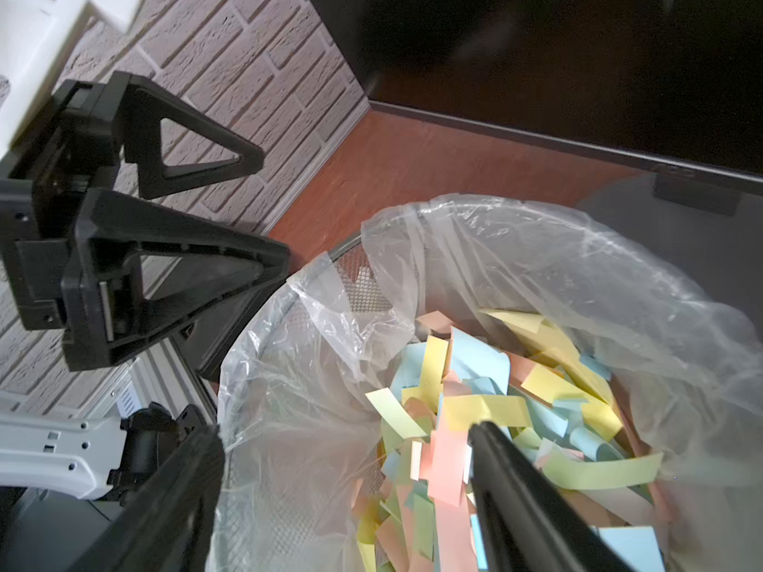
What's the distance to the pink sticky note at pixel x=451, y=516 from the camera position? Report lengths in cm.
It's 20.9 cm away.
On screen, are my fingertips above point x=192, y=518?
Yes.
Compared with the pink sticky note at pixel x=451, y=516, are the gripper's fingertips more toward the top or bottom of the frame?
The gripper's fingertips are closer to the top edge than the pink sticky note at pixel x=451, y=516.
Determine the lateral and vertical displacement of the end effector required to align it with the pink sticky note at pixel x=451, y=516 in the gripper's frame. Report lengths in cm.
5.7 cm to the right and 13.7 cm down should do it.
